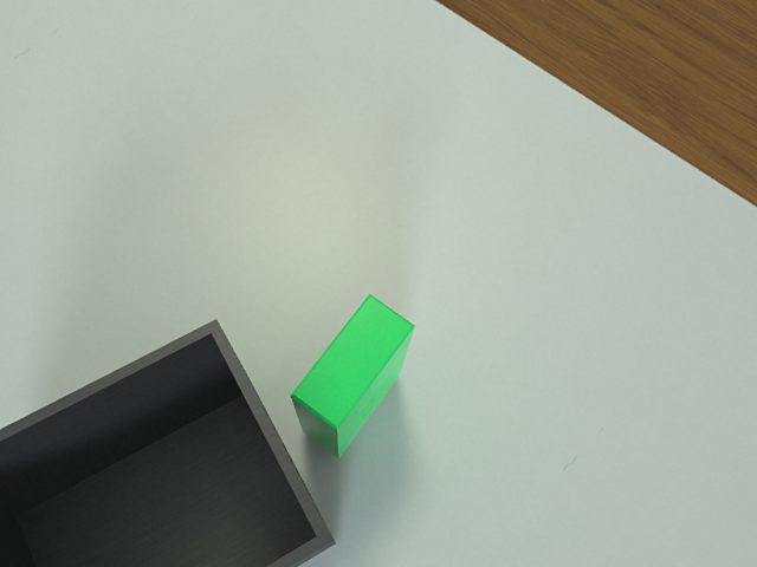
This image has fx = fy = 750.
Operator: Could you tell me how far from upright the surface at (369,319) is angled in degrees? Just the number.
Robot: 90
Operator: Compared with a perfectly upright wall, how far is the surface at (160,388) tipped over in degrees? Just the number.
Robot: 0
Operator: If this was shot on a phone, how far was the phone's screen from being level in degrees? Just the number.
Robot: 20
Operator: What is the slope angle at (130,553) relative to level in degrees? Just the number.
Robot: 0
